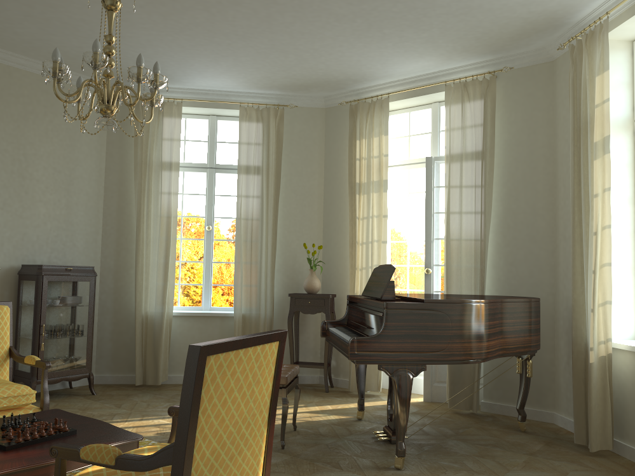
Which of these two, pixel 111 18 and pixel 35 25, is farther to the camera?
pixel 35 25

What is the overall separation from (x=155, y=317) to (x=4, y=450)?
4.03m

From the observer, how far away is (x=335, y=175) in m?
7.07

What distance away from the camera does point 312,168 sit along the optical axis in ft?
23.5

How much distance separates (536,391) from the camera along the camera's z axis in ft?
17.8

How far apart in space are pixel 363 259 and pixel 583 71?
9.69 feet

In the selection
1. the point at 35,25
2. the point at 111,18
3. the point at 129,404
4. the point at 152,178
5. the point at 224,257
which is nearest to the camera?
the point at 111,18

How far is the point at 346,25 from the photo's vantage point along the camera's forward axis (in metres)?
5.12

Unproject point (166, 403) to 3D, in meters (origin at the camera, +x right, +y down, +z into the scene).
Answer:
(-1.53, 1.69, 5.73)

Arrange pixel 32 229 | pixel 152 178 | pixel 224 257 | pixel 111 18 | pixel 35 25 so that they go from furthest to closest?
pixel 224 257, pixel 152 178, pixel 32 229, pixel 35 25, pixel 111 18

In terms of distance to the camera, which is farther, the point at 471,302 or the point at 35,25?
the point at 35,25

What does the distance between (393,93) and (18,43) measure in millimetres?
3961

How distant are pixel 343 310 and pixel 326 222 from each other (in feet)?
3.68

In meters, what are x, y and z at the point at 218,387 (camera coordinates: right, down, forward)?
(-0.35, 0.53, 1.99)

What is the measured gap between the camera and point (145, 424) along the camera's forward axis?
4.94 metres

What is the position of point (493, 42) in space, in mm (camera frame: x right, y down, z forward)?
(1689, -1872, 5410)

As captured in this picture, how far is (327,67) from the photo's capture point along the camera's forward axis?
20.2ft

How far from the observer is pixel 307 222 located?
7121mm

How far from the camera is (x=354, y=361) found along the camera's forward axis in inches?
154

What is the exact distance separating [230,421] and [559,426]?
13.6ft

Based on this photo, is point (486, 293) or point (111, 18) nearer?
point (111, 18)

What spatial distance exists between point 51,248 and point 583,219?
5.44 meters

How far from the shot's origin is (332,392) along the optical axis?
21.3ft
